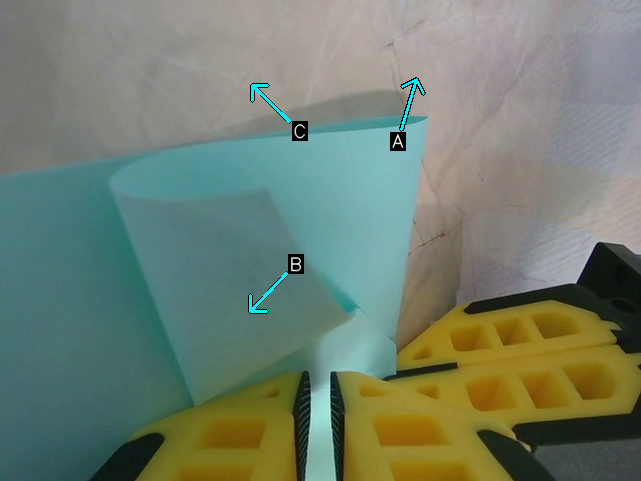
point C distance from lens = 6.2 cm.
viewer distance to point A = 8.8 cm.
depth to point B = 7.1 cm.
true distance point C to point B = 3.8 cm.
